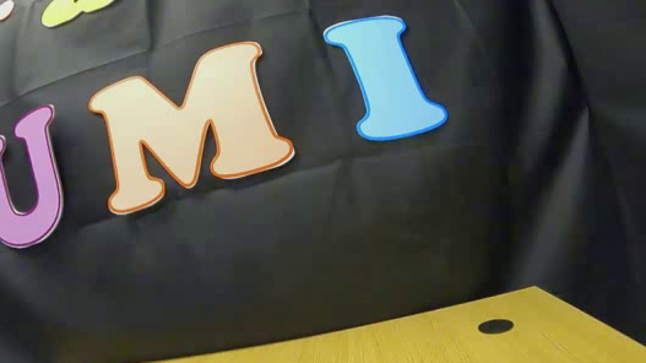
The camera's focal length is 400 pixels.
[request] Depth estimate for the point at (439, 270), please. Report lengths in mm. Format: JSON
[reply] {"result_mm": 667}
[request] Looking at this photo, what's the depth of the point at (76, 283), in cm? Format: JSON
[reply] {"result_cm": 65.3}
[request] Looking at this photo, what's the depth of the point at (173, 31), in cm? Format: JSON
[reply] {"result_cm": 76.1}
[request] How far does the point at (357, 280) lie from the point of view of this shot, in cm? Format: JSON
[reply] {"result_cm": 66.5}
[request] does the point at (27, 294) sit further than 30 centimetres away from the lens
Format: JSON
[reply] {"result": true}
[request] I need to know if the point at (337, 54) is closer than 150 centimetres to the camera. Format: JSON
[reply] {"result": true}
